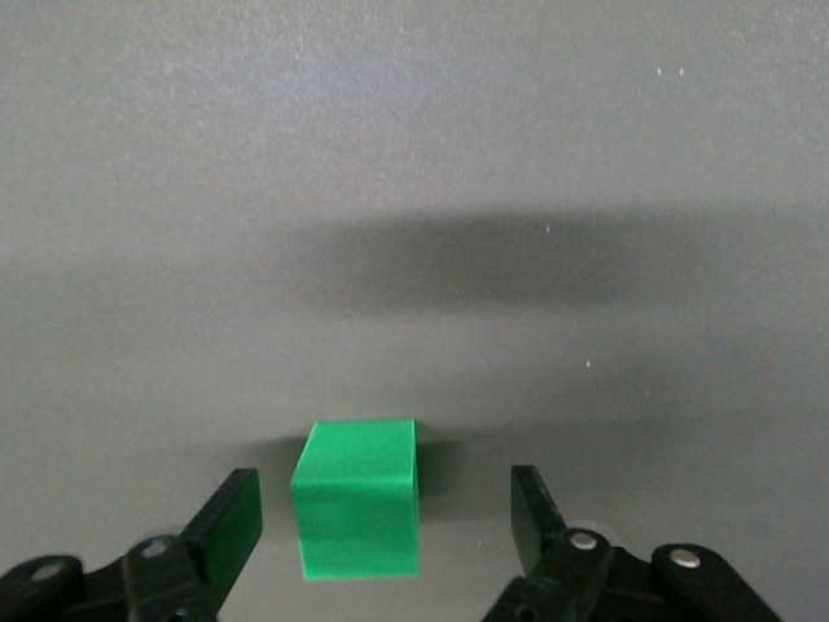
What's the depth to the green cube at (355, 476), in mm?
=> Approximately 137 mm.
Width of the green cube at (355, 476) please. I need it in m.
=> Looks like 0.03 m.
